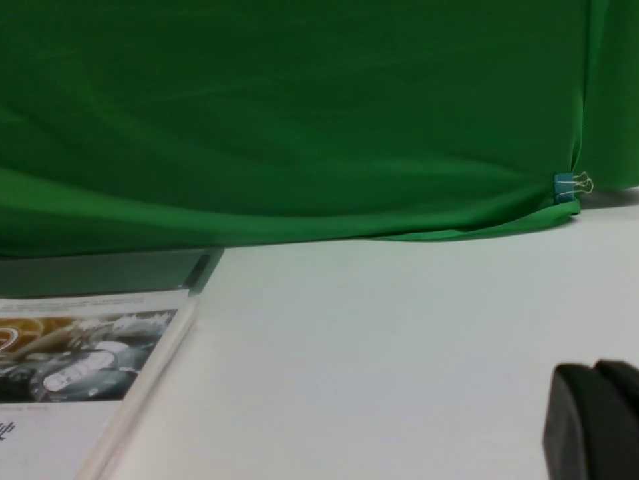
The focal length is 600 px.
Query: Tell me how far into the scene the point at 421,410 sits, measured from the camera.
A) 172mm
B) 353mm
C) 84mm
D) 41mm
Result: B)
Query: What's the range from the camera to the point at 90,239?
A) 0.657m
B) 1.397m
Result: A)
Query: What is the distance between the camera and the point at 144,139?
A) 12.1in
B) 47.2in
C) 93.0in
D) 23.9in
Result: D)
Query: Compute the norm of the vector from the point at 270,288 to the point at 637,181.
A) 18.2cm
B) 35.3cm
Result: B)
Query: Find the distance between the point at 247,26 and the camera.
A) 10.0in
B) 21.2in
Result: B)
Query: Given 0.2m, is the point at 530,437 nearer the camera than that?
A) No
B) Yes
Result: A)
